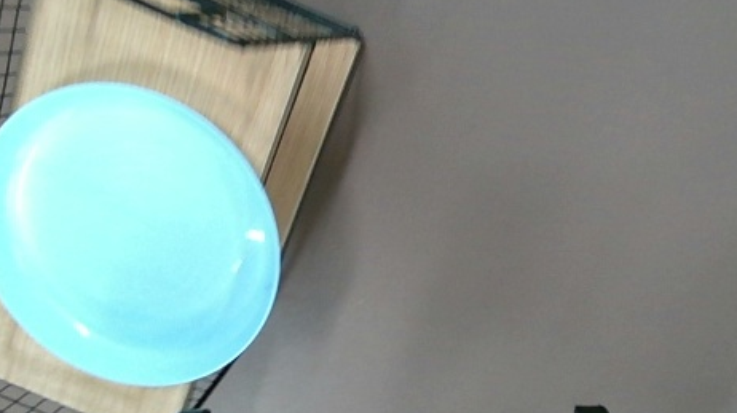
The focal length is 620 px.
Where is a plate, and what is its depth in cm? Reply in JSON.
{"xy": [128, 232], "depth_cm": 36.4}
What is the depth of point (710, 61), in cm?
46.9
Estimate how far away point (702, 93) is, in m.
0.475
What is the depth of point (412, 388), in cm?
56.9
